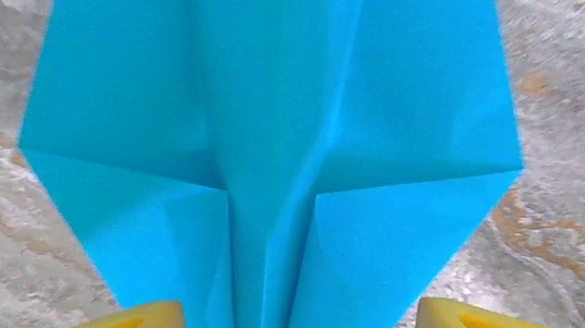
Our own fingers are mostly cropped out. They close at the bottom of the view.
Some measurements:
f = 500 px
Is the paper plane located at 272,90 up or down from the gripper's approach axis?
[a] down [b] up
[b]
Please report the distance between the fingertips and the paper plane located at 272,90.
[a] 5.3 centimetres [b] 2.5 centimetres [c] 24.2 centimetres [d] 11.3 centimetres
[a]
